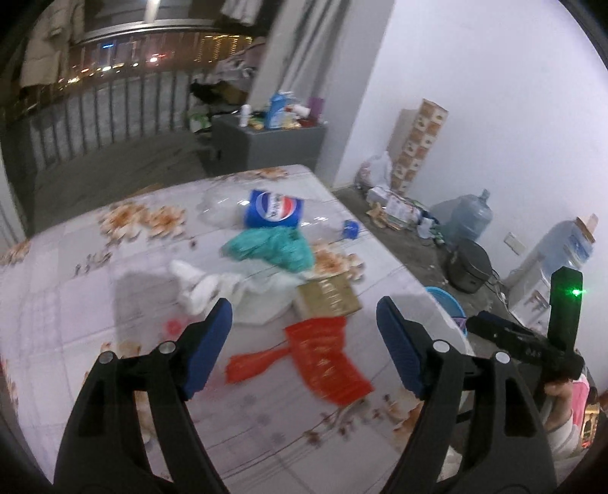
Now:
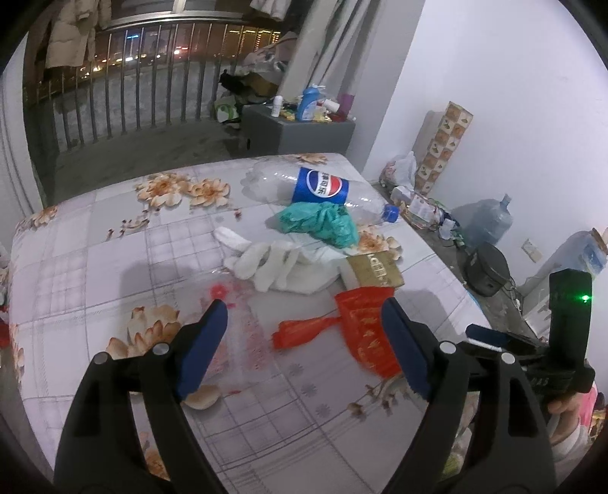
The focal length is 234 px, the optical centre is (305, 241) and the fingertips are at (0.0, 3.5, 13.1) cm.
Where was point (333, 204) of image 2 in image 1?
[286, 228]
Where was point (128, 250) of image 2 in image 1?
[94, 286]
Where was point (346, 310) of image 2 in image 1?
[297, 341]
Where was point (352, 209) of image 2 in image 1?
[310, 227]
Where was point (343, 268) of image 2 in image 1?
[296, 296]
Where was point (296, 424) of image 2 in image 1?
[253, 451]
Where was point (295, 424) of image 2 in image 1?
[252, 450]
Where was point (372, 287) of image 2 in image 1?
[322, 318]
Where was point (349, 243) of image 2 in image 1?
[304, 267]
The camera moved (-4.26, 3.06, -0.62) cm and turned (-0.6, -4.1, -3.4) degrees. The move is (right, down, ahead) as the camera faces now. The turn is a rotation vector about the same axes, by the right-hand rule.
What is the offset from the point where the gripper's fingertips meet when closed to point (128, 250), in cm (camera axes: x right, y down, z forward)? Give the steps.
Same point in image 1: (94, 286)
Lens distortion: too large to triangulate
Depth by eye ≈ 24.1 cm
Right of the camera ≈ -23.1 cm
Down from the camera ≈ 1.2 cm
From the fingertips = (right, down, depth) - fingertips = (-23.1, 1.2, 24.1) - (0.0, 3.5, 13.1) = (-23.1, -2.3, 11.0) cm
Between the fingers? no
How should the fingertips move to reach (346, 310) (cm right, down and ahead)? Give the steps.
Same point in image 1: (297, 341)
Lens distortion: too large to triangulate
Depth by eye ≈ 24.1 cm
Right of the camera ≈ 4.4 cm
Down from the camera ≈ 7.4 cm
From the fingertips = (right, down, depth) - fingertips = (4.4, 7.4, 24.1) - (0.0, 3.5, 13.1) = (4.4, 3.9, 11.0) cm
Between the fingers? no
